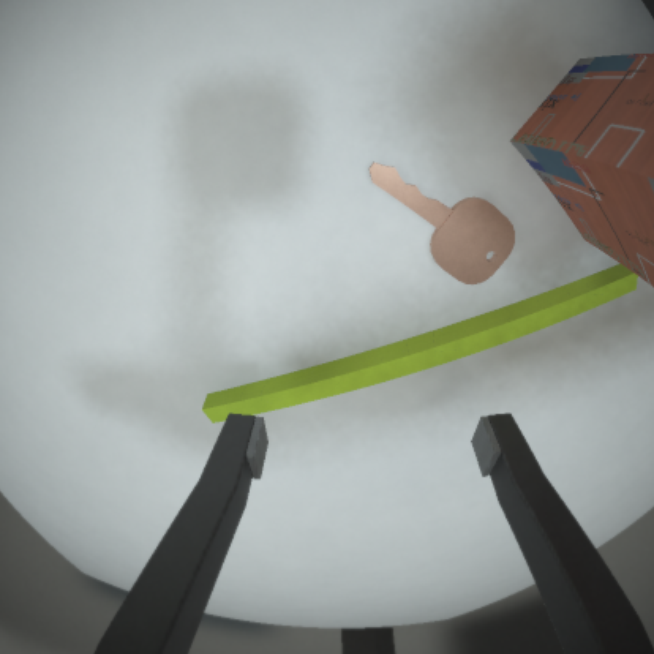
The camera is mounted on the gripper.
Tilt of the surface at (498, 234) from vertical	90 deg
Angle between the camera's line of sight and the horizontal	56 deg
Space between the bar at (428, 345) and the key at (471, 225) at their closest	1.5 cm
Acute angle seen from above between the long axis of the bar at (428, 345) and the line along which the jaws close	20 deg
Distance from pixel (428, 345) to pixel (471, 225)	4.3 cm
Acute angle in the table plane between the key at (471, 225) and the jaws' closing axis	33 deg
